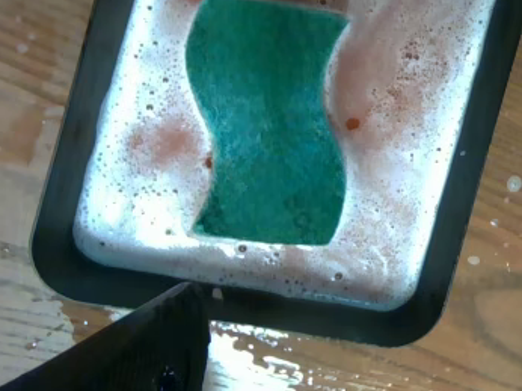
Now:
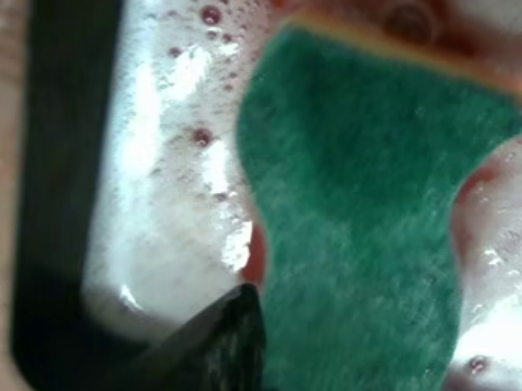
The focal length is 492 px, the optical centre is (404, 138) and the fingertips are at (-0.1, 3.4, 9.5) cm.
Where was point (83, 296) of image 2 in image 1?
[74, 232]
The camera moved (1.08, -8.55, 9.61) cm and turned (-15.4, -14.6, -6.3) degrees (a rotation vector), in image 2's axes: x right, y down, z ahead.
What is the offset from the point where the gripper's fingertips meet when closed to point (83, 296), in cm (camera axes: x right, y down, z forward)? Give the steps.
Same point in image 1: (74, 232)
Lens distortion: small
Without the rotation = (74, 232) rotated by (15.4, 14.6, 6.3) degrees = (233, 69)
Disparity in y = 69 − 296 = -227 px
Pixels from centre = 69 − 138 = -69 px
Depth = (focal length × move down − pixels from centre × move ahead) ÷ disparity = (492 × (-8.55) − (-69) × 9.61) ÷ (-227) = (-4206.6 − (-663.09)) ÷ (-227) = -3543.51 ÷ (-227) = 15.6 cm
Right of the camera ≈ -10.3 cm
Down from the camera ≈ 5.1 cm
From the fingertips = (right, down, depth) − fingertips = (-10.3, 5.1, 15.6) − (-0.1, 3.4, 9.5) = (-10.2, 1.7, 6.1) cm
Between the fingers? no
